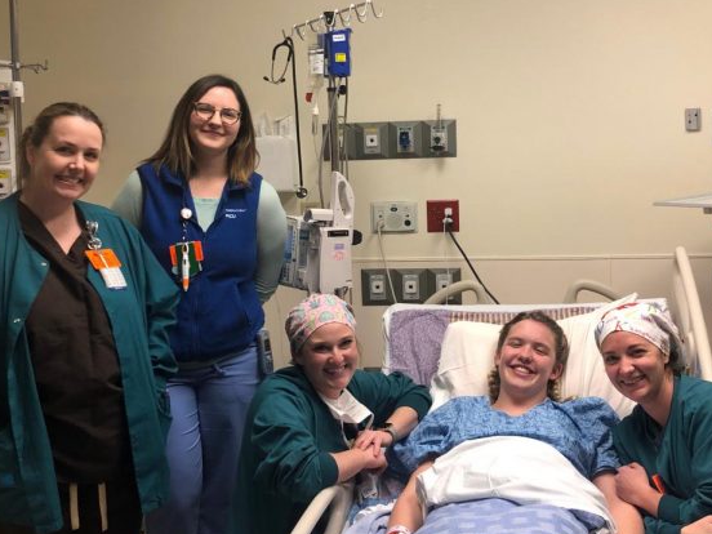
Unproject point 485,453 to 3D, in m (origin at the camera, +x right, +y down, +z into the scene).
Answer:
(0.29, 0.42, 1.98)

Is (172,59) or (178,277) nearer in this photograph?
(178,277)

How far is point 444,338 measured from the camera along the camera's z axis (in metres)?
2.65

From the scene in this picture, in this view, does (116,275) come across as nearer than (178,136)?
Yes

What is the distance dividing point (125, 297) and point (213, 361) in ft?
1.59

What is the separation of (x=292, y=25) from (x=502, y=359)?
182 centimetres

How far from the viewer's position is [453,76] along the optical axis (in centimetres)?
338

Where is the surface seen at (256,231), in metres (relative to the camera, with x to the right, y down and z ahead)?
(-0.28, -0.10, 2.44)

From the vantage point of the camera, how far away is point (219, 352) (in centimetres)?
237

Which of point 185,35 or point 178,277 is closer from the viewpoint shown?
point 178,277

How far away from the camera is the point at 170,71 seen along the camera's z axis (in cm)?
357

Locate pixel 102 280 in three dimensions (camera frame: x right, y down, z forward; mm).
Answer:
(-548, 28, 1924)

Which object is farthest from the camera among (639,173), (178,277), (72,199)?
(639,173)

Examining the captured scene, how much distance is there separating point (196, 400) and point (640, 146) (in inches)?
76.8

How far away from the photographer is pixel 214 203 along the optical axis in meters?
2.37

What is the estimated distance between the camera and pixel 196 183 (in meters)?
2.37

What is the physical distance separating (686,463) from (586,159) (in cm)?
169

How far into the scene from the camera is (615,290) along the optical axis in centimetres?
336

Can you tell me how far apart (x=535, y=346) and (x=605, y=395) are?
36cm

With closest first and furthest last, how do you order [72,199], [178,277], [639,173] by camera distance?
[72,199] < [178,277] < [639,173]

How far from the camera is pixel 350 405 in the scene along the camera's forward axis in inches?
86.1

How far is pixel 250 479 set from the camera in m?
2.02

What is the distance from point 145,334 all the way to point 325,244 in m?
0.73
